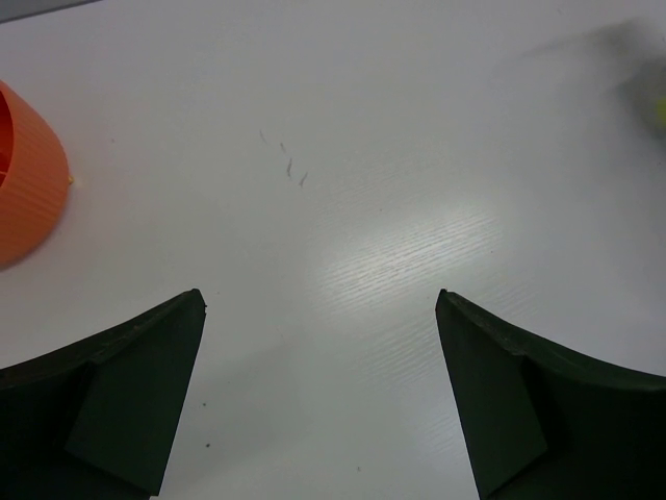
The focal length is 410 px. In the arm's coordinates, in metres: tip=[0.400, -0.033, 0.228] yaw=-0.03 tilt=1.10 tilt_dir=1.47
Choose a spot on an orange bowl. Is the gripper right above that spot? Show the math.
Orange bowl: pixel (33, 160)
Where the gripper would land: (298, 325)
Error right in the image ≈ -0.185 m
Error up in the image ≈ 0.108 m
Image right, in the arm's axes = (cos(yaw), sin(yaw)) = (cos(-0.03), sin(-0.03)) = (1.000, -0.030)
Image up, in the arm's axes = (-sin(yaw), cos(yaw)) = (0.030, 1.000)
Move = error right × image right + error up × image up = -0.185 × (1.000, -0.030) + 0.108 × (0.030, 1.000) = (-0.182, 0.114) m
Target = tip + move = (0.400, -0.033) + (-0.182, 0.114) = (0.218, 0.081) m
Distance to move = √((-0.182)² + 0.114²) = 0.215 m
Lined up (within 0.02 m)? 0.215 ≥ 0.02, so no
